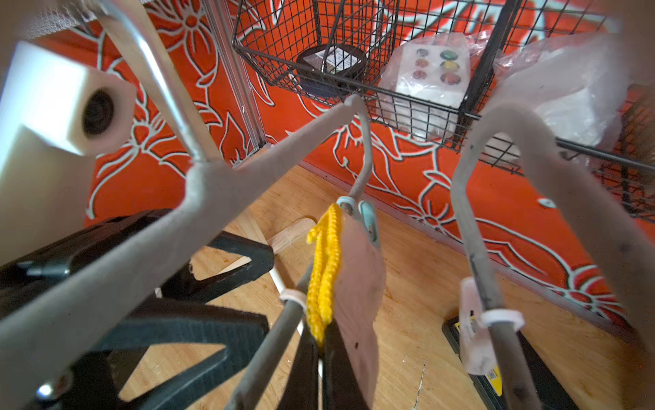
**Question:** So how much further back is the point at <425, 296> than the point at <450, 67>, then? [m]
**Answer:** 0.175 metres.

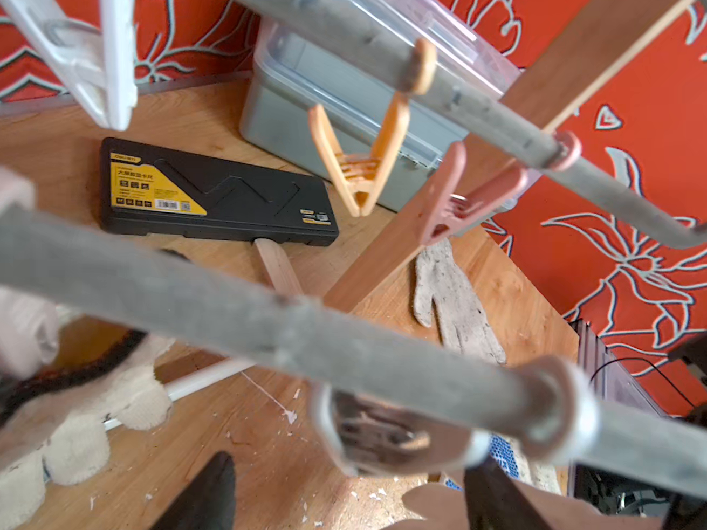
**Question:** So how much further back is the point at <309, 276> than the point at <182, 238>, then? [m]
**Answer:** 0.068 metres.

